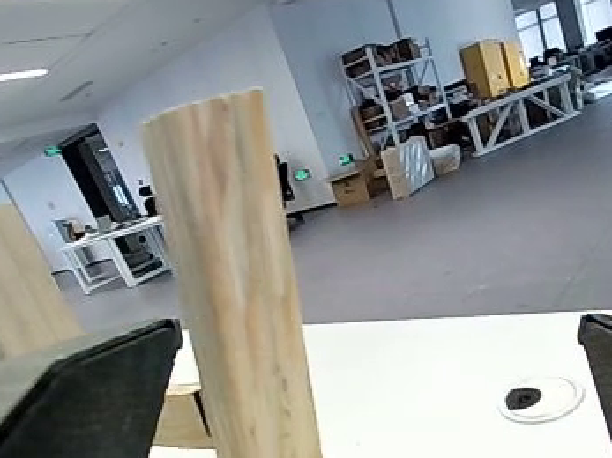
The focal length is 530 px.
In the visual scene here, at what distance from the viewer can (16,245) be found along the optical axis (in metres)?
0.24

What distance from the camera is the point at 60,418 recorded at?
0.215 feet

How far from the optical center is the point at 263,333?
0.17 m

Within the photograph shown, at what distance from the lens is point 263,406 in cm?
17.7

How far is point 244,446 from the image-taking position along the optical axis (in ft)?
0.58

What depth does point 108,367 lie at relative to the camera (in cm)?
7.4
